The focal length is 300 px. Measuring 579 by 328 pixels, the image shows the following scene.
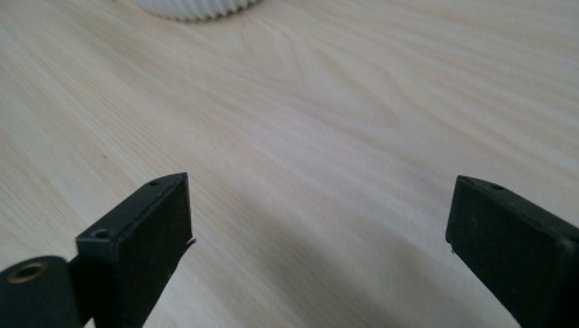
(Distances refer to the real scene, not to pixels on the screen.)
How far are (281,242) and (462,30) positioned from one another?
0.152 metres

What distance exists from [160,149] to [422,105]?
136mm

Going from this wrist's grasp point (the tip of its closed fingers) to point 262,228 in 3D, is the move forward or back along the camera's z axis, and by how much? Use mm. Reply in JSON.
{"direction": "forward", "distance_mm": 19}

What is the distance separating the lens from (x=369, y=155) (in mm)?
140

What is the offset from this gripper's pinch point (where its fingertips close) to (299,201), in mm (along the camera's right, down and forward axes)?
(-4, 10, 22)

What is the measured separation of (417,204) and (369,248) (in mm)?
28

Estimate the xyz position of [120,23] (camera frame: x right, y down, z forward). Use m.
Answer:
(-0.119, -0.099, 0.208)

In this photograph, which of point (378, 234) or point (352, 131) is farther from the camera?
point (352, 131)

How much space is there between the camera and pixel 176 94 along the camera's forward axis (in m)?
0.172

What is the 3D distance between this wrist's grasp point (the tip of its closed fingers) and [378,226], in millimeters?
37

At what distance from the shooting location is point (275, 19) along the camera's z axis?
0.621 feet

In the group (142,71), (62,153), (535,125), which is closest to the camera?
(535,125)

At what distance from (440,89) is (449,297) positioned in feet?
0.320

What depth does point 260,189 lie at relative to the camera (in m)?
0.140

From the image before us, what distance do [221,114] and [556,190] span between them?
0.515ft

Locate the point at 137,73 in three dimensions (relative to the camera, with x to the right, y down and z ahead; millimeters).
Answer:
(-95, -57, 184)

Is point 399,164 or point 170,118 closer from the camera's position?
point 399,164

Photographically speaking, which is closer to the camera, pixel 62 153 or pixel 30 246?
pixel 30 246

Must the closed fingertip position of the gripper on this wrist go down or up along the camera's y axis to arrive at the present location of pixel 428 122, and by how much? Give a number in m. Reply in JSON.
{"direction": "up", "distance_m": 0.027}

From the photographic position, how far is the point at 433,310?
110 mm

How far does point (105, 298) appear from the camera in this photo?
5.8cm

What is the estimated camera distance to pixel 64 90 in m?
0.186

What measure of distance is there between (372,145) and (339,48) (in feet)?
0.217

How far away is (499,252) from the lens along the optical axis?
0.240 ft

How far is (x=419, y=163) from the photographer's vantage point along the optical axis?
135 mm

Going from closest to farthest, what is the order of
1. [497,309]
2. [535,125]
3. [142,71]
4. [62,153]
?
1. [497,309]
2. [535,125]
3. [62,153]
4. [142,71]

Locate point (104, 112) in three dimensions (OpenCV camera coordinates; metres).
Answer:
(-0.108, -0.030, 0.173)
